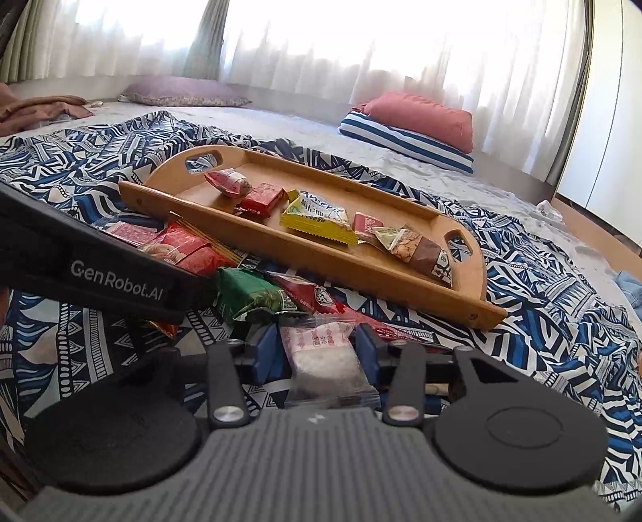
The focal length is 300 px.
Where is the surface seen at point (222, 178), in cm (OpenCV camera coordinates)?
(-9.9, -8.0, 29.3)

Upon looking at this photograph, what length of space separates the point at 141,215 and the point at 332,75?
1.614 m

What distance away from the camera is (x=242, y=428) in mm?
52

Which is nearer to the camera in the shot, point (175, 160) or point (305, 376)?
point (305, 376)

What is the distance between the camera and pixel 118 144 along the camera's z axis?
0.437 metres

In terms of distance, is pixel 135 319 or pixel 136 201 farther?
pixel 136 201

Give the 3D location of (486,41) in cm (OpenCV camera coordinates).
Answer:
(95.0, -120.5, 115.4)

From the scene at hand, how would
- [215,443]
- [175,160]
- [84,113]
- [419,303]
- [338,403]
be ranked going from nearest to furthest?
[215,443], [338,403], [419,303], [175,160], [84,113]

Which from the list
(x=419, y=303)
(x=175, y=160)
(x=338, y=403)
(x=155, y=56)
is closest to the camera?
(x=338, y=403)

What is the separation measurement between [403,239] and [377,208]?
5.00 inches

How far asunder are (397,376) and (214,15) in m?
2.037

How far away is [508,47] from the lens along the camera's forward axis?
3.689 ft

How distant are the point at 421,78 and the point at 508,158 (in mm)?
672

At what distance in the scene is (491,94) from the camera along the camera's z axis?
4.235 ft

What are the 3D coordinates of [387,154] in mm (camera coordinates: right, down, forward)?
(244, -354, 987)

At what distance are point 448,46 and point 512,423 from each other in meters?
1.833

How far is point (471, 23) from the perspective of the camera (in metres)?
1.132

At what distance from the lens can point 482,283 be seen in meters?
0.243

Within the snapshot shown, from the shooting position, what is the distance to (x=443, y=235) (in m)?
0.368

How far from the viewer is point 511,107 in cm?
127.8

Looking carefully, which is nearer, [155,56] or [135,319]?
[135,319]

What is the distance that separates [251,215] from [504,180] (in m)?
1.693

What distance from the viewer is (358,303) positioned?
0.734 ft
